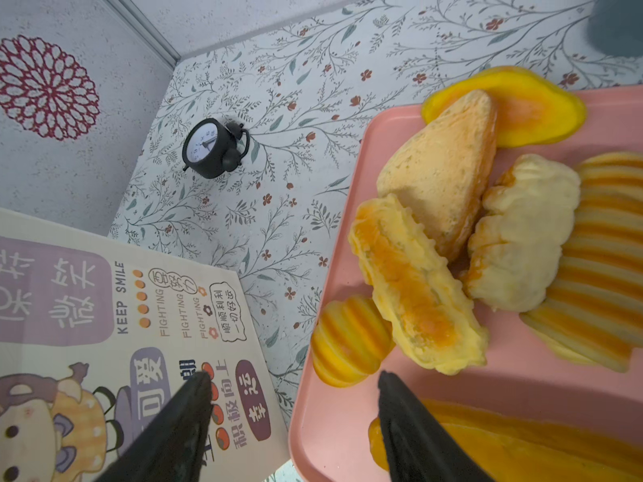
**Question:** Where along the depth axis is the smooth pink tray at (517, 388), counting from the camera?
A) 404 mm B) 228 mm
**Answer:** B

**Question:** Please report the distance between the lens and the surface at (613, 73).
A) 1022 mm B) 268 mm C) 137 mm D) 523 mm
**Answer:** B

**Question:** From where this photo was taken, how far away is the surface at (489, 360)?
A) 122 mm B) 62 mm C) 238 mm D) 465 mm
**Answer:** C

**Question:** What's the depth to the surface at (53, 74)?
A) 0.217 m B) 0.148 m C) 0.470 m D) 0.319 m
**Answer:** C

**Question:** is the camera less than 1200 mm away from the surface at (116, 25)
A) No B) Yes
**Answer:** B

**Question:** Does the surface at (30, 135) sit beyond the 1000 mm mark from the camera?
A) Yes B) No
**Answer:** B

